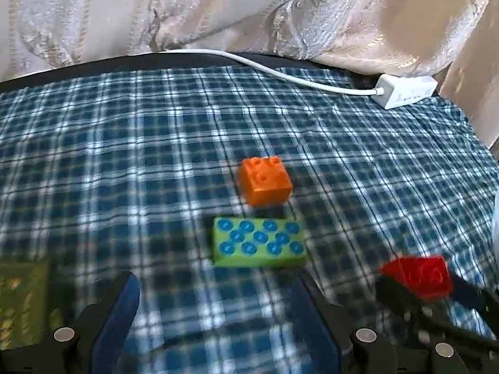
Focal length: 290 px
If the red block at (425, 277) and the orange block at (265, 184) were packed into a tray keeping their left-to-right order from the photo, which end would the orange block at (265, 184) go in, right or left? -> Left
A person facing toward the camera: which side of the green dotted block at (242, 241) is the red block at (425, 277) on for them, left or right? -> Left
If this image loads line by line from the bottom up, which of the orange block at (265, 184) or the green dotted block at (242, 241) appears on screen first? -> The green dotted block
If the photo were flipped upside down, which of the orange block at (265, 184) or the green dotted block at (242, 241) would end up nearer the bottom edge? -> The orange block
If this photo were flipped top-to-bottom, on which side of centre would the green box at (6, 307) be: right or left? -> Left
